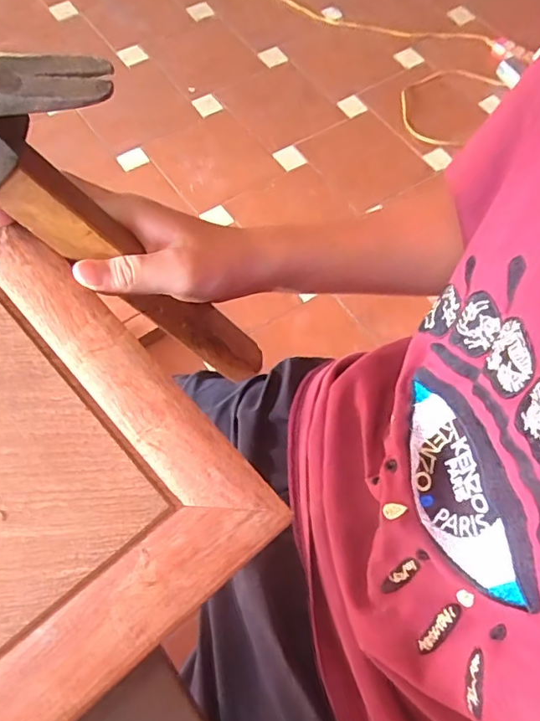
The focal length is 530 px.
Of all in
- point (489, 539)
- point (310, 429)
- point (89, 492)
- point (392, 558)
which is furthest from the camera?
point (310, 429)

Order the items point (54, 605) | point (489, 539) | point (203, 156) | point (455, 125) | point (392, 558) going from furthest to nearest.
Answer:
point (455, 125)
point (203, 156)
point (392, 558)
point (489, 539)
point (54, 605)

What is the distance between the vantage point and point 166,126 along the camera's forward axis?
139.4cm

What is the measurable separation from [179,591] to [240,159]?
138.7 centimetres

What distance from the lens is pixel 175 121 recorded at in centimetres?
141.3

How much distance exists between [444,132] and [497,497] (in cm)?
160.6

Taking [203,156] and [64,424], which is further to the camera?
[203,156]

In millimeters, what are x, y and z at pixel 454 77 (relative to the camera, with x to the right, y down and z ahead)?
(544, -847, 1733)

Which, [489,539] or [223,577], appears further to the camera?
[489,539]

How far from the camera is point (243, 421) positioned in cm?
46.0

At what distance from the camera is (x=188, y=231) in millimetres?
309

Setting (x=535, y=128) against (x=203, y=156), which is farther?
(x=203, y=156)

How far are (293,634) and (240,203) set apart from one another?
1.24 meters

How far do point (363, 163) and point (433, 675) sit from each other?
59.70 inches

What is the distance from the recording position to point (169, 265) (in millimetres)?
294

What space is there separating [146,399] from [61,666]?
0.398ft

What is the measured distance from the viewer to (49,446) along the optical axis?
239 mm

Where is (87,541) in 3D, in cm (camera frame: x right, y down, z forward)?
(-8.1, 8.1, 22.2)

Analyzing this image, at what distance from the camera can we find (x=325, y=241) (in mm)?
375

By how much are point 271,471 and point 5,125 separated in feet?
1.00

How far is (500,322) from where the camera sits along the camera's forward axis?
28.7 cm

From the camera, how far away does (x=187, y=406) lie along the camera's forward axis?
0.26m

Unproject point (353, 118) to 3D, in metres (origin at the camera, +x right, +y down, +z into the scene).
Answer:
(0.232, -0.693, 1.616)
